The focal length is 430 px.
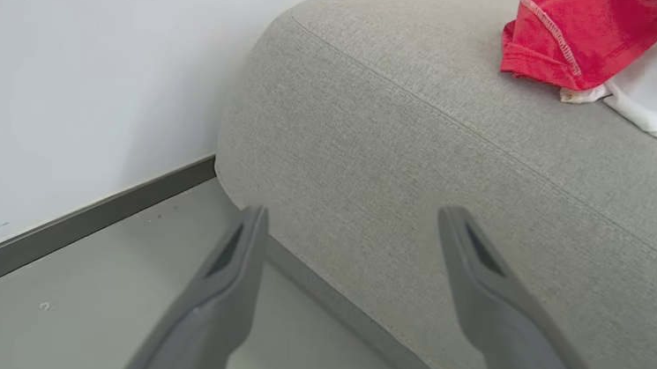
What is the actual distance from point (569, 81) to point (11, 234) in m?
0.554

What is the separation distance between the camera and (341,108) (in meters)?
0.369

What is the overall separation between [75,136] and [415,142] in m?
0.338

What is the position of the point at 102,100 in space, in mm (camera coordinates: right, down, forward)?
(-226, -84, 443)

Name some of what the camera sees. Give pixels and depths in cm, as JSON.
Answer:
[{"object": "red garment", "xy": [593, 21], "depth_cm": 32.9}]

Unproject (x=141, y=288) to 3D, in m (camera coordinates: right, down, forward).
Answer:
(-0.210, 0.117, 0.510)

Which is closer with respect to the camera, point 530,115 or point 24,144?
point 530,115

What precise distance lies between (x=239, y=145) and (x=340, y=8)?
0.170 m

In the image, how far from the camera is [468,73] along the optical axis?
1.171 ft

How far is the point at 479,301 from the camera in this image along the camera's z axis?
0.084 metres

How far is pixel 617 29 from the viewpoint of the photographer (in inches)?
12.90

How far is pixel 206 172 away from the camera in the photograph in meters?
0.649

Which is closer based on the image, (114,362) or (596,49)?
(596,49)

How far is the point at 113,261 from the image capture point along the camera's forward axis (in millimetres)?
524

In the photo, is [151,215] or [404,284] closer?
[404,284]

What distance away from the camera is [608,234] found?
29.6 centimetres

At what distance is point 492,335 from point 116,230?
1.843 feet

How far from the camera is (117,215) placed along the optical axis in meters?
0.560
